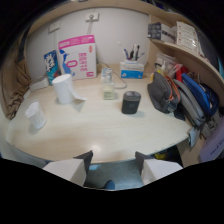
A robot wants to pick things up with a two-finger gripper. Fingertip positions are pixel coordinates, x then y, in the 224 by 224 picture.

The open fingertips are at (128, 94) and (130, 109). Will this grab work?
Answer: Yes

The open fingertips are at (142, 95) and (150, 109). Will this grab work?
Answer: No

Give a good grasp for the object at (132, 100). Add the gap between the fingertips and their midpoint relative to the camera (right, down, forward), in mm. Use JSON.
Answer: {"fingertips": [[120, 102], [141, 101]], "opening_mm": 73, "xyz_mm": [60, -33, 269]}

